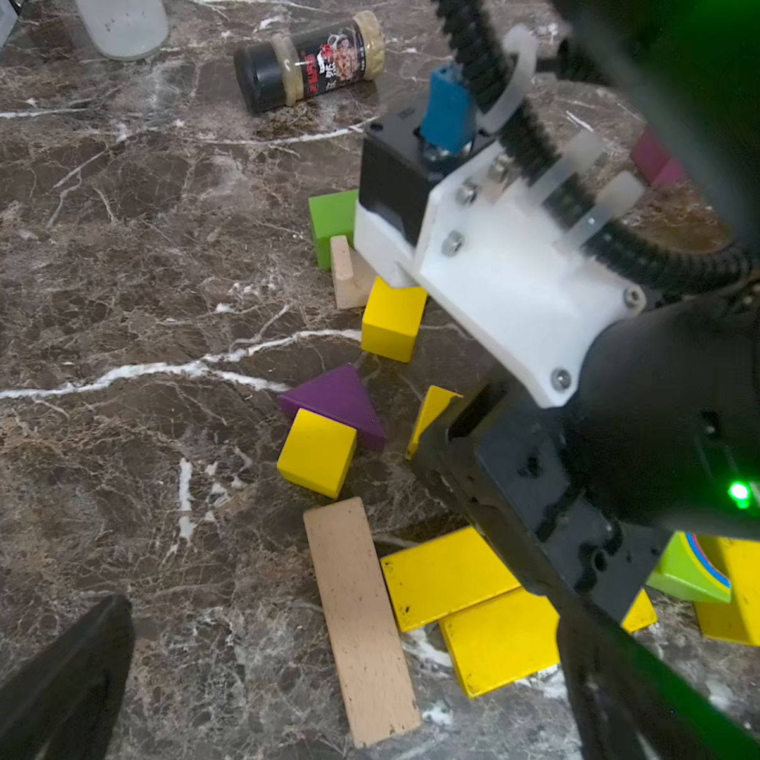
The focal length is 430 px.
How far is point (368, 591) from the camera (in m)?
0.191
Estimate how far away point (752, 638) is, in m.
0.171
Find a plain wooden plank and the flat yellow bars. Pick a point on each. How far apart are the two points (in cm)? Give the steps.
Plain wooden plank: pixel (359, 619), depth ≈ 18.8 cm
Flat yellow bars: pixel (496, 631), depth ≈ 18.5 cm
Gap in the image plane ≈ 5.9 cm
Depth gap = 18.8 − 18.5 = 0.3 cm
Straight-line distance = √(gap in the image plane² + depth gap²) = √(5.9² + 0.3²) = 5.9 cm
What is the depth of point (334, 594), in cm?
19.1
